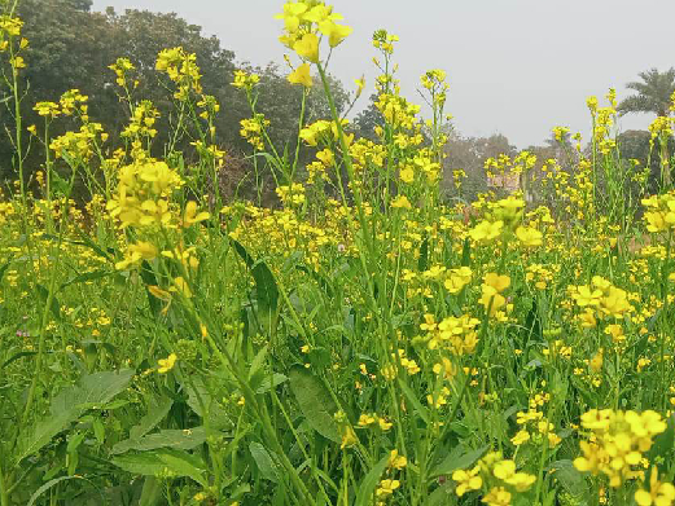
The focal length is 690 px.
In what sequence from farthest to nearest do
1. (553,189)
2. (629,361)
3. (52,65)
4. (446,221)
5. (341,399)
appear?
(52,65), (553,189), (446,221), (629,361), (341,399)

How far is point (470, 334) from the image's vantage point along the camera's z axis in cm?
114

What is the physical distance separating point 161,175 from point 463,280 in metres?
0.58

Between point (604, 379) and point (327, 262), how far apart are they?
115cm

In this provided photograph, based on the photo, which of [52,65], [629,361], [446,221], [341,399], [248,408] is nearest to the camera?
[248,408]

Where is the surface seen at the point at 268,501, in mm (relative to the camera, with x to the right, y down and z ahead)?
(-156, 569, 1607)

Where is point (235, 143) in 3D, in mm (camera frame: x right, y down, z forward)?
(-2887, -3130, 20004)

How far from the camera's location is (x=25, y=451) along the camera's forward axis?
4.52 ft

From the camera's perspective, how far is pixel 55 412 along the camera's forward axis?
4.67 feet

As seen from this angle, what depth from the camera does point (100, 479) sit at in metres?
1.70

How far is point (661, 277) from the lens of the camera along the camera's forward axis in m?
2.27

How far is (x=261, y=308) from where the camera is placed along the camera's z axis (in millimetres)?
1808

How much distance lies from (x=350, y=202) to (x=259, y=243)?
1.63 m

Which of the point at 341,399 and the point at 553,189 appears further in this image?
the point at 553,189

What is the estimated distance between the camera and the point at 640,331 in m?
2.22

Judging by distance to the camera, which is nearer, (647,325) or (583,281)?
(647,325)

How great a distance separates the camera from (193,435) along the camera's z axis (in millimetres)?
1413

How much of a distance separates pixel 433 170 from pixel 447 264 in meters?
0.68

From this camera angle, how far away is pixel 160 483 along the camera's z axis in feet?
4.53

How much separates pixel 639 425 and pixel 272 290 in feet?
3.90

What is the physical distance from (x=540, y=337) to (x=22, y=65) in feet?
6.07

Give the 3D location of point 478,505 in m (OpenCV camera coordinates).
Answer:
(0.33, 0.59, 1.61)
